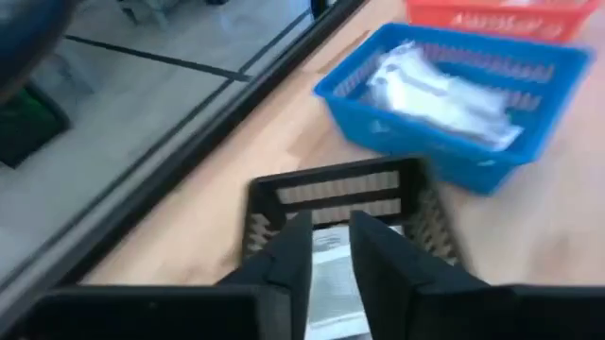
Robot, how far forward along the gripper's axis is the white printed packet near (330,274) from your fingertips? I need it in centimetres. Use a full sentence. The forward distance from the fingertips along the tool axis to the white printed packet near (330,274) is 5.9 centimetres.
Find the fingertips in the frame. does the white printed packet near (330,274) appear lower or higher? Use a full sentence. In the frame, the white printed packet near (330,274) appears lower than the fingertips.
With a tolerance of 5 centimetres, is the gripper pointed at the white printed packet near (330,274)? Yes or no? no
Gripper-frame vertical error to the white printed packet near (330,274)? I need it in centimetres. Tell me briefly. You'd move 6.7 centimetres down.
